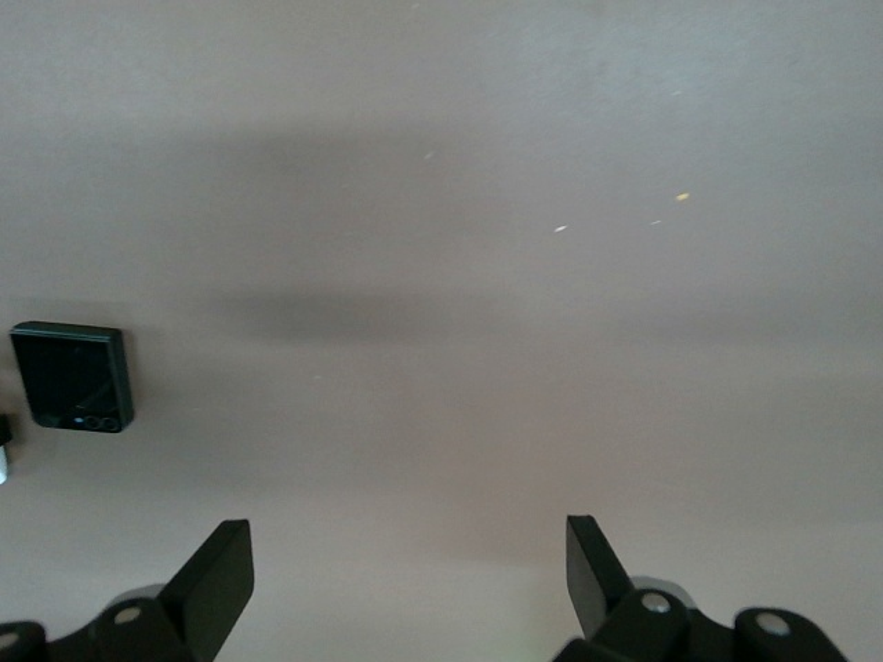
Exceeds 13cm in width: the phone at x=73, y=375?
no
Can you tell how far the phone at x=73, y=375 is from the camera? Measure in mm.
393mm
